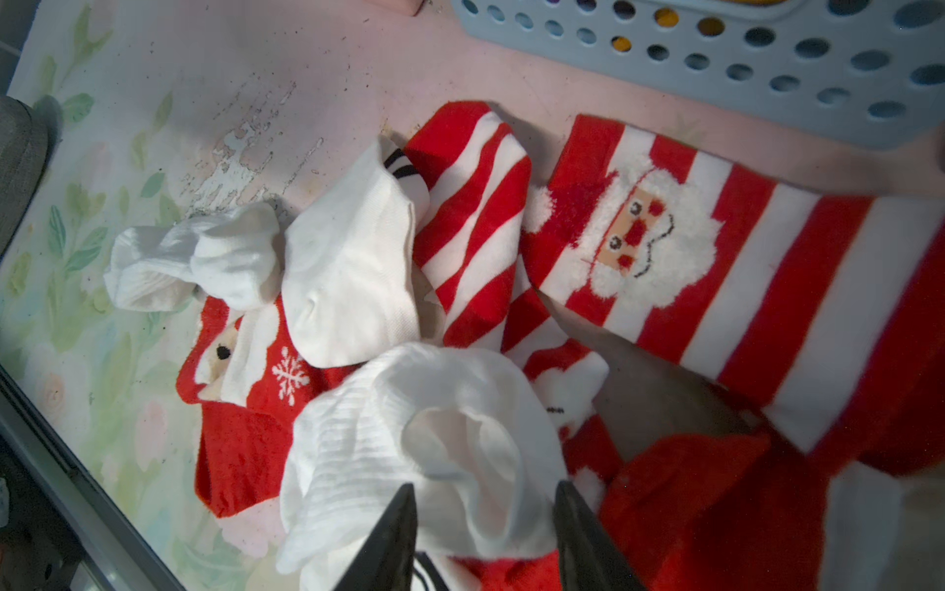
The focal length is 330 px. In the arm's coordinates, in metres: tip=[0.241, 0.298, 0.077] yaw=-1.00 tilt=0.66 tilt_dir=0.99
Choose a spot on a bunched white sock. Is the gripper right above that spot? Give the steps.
Bunched white sock: pixel (409, 434)
Going straight down, the gripper lands at: (478, 495)
Offset right in the picture ≈ -0.020 m
Offset up in the picture ≈ 0.015 m
Picture right, in the arm's axes = (cos(yaw), sin(yaw)) = (cos(-1.00), sin(-1.00)) = (0.540, -0.841)
Picture up, in the arm's axes = (-sin(yaw), cos(yaw)) = (0.841, 0.540)
Move = offset right × picture right + offset up × picture up = -0.020 × (0.540, -0.841) + 0.015 × (0.841, 0.540) = (0.002, 0.025) m
Goal = tip + move = (0.241, 0.298) + (0.002, 0.025) = (0.243, 0.323) m
Distance to move = √(0.002² + 0.025²) = 0.025 m
Lined up (within 0.02 m)? 0.025 ≥ 0.02, so no
